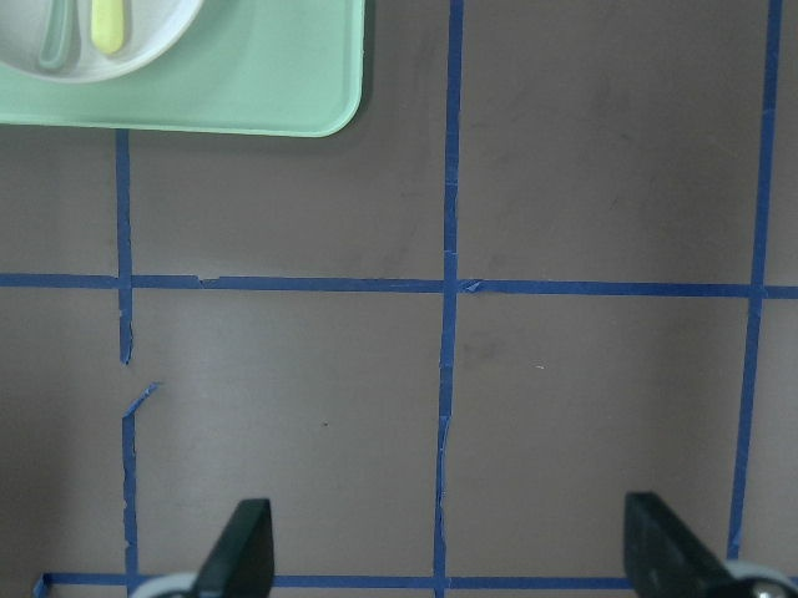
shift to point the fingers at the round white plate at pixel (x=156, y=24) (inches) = left by 7, up by 9
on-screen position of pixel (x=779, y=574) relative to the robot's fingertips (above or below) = below
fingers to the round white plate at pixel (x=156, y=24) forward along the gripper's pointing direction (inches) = 11
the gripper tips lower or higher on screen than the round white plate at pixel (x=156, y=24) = lower
